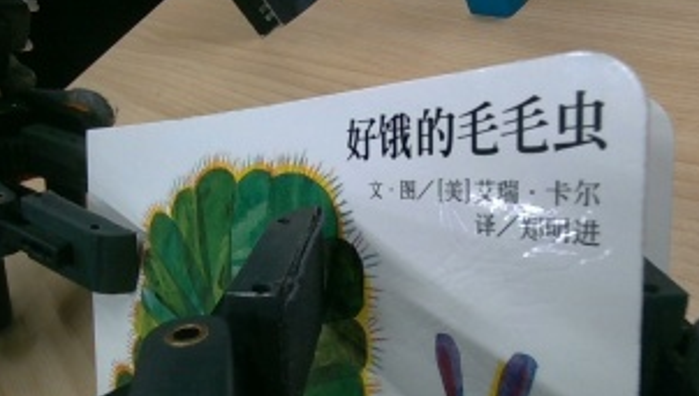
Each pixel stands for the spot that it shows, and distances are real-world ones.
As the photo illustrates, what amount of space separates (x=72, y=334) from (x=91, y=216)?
14.3 cm

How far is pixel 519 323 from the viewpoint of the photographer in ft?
0.218

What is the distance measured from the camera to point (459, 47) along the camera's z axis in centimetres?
26.5

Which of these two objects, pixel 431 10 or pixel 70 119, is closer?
pixel 70 119

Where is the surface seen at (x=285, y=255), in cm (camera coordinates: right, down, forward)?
(-0.9, 0.9, 7.7)

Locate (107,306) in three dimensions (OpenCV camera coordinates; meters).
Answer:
(-0.083, 0.038, 0.178)

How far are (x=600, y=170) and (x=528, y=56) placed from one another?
0.197 meters

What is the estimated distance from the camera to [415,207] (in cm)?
7.8

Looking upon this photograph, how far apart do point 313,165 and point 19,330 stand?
285 millimetres

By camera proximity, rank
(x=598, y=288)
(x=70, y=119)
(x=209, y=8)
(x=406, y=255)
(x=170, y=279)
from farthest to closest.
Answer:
(x=209, y=8) > (x=70, y=119) > (x=170, y=279) > (x=406, y=255) > (x=598, y=288)

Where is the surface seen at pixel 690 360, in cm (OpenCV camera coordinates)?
(4.5, 2.1, 6.2)

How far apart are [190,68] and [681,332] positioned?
0.402 meters

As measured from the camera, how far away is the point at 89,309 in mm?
280

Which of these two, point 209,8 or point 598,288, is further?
point 209,8

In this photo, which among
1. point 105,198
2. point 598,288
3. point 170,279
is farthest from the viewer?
point 105,198

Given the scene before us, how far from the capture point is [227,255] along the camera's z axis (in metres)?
0.133

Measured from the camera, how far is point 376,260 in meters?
0.084

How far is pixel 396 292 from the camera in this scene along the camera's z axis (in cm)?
8.2

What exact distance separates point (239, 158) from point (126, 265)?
0.061m

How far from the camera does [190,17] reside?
480mm

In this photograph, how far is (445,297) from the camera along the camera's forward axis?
75 mm

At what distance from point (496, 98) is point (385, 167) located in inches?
0.83

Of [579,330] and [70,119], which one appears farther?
[70,119]
